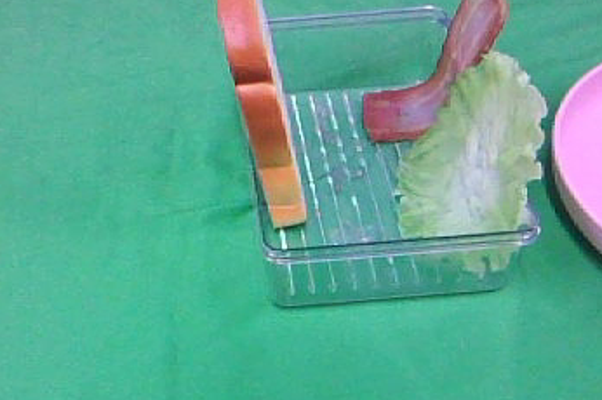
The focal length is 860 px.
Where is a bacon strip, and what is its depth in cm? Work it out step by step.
Pixel: (397, 113)
Edge pixels: (371, 138), (505, 1)
Size in the image = sqrt((505 - 371)^2 + (138 - 1)^2) = 192 px
Real size: about 10.7 cm
Distance = focal length * real size / size in the image = 860 * 10.7 / 192 = 47.9 cm
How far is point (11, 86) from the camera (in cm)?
56.9
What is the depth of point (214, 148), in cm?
52.4
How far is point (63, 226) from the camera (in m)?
0.486
